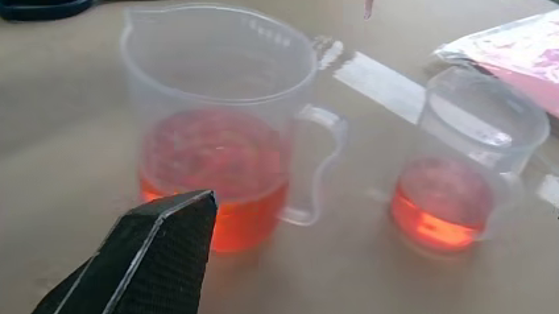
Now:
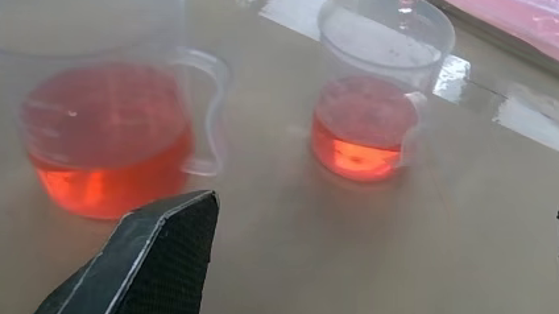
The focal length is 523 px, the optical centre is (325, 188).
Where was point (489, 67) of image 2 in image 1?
[555, 158]
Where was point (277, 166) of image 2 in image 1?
[358, 225]
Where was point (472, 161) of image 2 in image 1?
[541, 244]
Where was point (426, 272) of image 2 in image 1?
out of view
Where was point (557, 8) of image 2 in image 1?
out of view
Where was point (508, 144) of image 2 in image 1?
out of view
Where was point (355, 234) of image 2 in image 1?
[431, 298]
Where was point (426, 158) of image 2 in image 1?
[497, 236]
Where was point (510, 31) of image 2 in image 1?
out of view
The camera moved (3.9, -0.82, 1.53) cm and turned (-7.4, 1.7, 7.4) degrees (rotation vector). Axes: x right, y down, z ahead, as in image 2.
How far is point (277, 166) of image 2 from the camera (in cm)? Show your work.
In image 1: (358, 225)
Lens distortion: small
With the camera's turn undone = (358, 225) rotated by (7.4, -1.7, -7.4) degrees = (343, 154)
Shift in x = 343 - 277 = 66 px
Pixels from centre = 343 - 325 = 18 px
Depth = (focal length * move right - pixels from centre * move ahead) / shift = (523 * 3.9 - 18 * 1.53) / 66 = (2039.7 - 27.54) / 66 = 2012.16 / 66 = 30.5 cm
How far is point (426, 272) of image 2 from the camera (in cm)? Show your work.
In image 1: out of view, so can't triangulate
Depth by eye ≈ 26.4 cm
